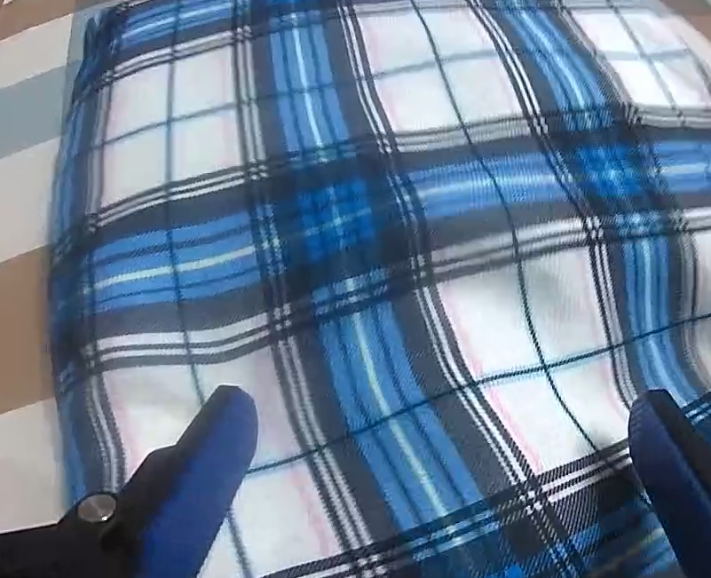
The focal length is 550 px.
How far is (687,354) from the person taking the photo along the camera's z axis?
141 mm

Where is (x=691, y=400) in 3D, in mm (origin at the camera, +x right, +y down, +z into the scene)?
(96, 34, 135)

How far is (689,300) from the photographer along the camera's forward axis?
0.145m

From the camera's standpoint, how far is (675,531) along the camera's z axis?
0.081m

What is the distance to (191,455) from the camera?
94mm

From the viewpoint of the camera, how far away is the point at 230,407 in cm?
10.9

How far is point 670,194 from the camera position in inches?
6.15

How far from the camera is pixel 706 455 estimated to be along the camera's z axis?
0.080m

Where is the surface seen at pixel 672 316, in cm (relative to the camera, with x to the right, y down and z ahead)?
(9.4, 1.0, 14.4)

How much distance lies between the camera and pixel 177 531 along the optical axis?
0.272 ft
